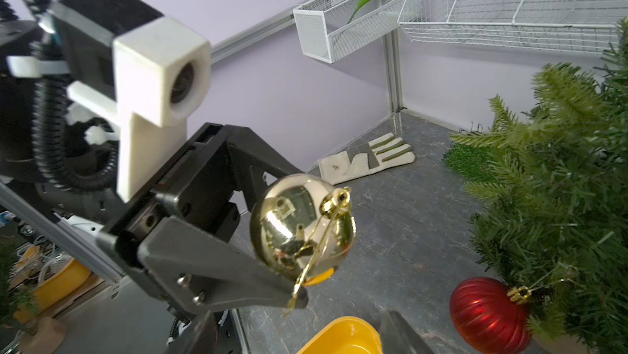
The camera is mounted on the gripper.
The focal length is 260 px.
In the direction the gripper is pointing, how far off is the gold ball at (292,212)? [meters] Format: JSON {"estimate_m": 0.044}
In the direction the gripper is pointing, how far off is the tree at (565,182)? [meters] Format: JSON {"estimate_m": 0.115}
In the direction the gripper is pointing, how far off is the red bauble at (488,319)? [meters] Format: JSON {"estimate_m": 0.075}
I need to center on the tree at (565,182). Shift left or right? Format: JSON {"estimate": "right"}
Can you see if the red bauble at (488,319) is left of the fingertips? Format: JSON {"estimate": false}
